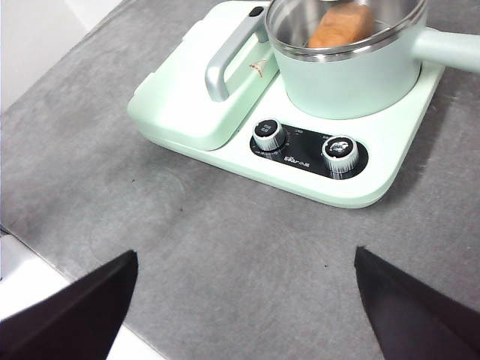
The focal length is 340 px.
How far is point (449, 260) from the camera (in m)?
0.313
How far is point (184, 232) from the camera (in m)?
0.422
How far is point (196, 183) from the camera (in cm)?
46.1
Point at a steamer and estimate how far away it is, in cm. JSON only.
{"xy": [345, 83], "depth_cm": 33.2}
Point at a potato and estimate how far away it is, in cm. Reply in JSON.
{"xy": [341, 25], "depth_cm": 33.0}
